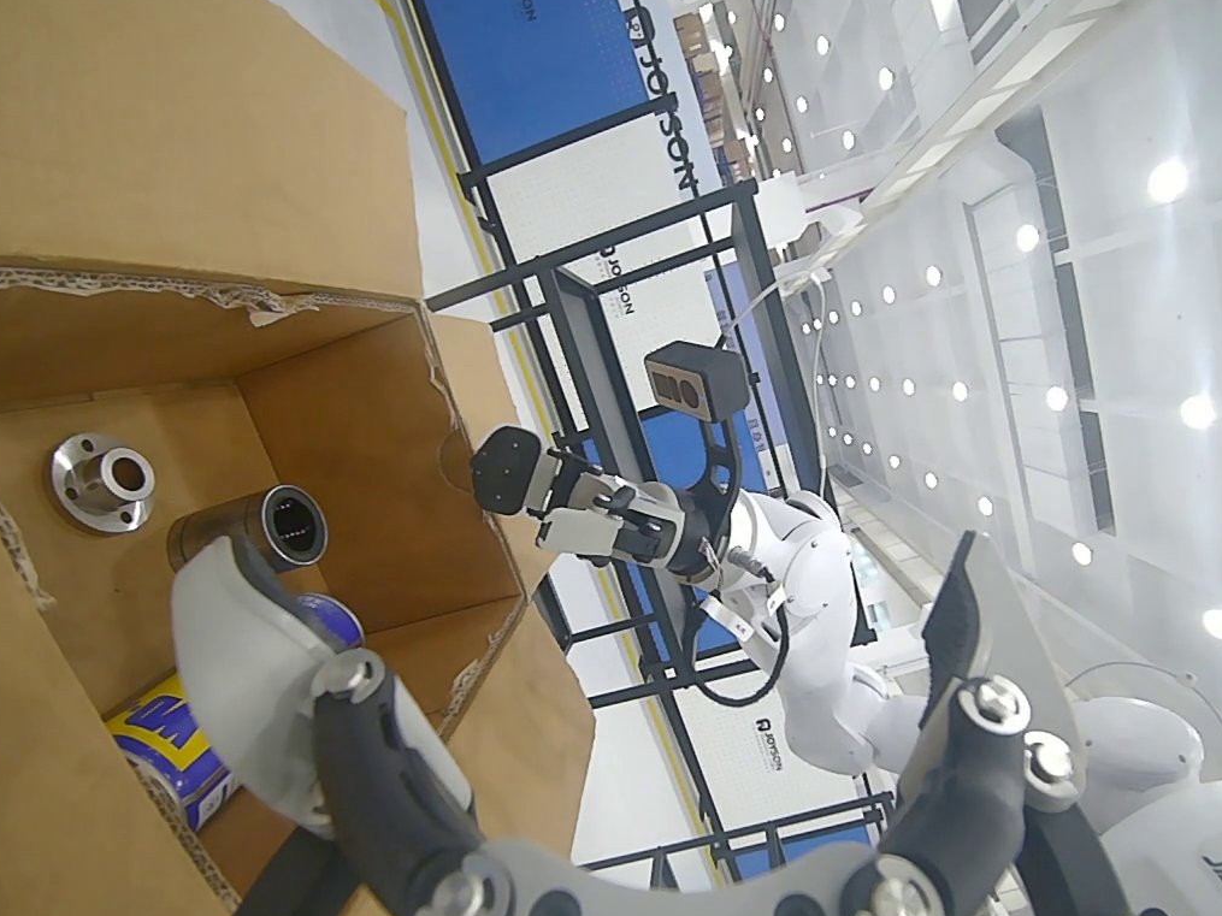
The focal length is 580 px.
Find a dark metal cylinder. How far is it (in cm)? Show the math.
Position in the image: (261, 515)
Edge pixels: (170, 528), (326, 528)
Apparent span = 326 - 170 = 156 px
Physical span ≈ 8.8 cm
Distance from the camera = focal length * physical span / apparent span = 580 * 8.8 / 156 = 32.7 cm
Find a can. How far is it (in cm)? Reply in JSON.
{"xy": [154, 731], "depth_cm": 24.2}
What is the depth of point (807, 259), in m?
5.72
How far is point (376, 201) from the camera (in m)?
0.34
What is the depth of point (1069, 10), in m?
3.24
